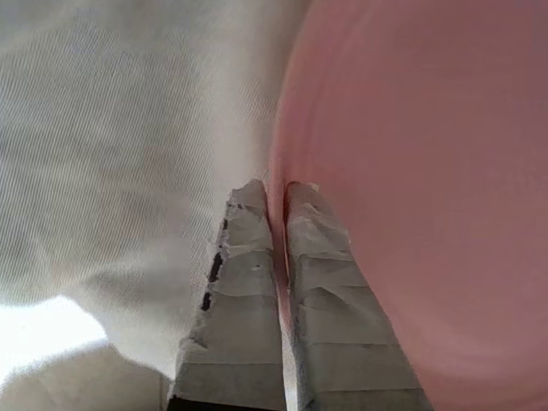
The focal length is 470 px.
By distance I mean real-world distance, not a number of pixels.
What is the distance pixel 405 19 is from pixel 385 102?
1.05 inches

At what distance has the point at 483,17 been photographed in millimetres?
168

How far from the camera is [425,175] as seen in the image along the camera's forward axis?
0.176m

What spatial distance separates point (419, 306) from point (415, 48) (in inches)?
3.69

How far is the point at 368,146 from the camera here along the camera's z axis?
0.547 ft

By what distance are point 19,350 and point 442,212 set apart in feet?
1.861

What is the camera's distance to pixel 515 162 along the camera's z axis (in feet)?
0.606

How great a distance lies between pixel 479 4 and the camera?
16.6cm

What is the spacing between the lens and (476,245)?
0.610 feet

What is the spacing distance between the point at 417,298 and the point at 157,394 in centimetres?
52.9

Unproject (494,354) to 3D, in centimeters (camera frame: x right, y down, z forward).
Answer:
(8.8, 6.0, 19.2)

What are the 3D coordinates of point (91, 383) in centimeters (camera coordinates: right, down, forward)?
(-23.9, 23.3, 58.6)

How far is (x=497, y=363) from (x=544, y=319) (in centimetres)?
2.7

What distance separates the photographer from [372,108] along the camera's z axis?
16.5 cm

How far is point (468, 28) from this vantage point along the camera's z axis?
0.168 metres

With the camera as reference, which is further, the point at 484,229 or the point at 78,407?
the point at 78,407

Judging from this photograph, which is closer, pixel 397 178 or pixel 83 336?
pixel 397 178

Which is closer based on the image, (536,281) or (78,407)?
(536,281)

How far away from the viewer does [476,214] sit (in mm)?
184

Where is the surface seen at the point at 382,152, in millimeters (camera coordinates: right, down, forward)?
(38, -18, 169)

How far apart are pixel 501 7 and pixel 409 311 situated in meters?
0.111
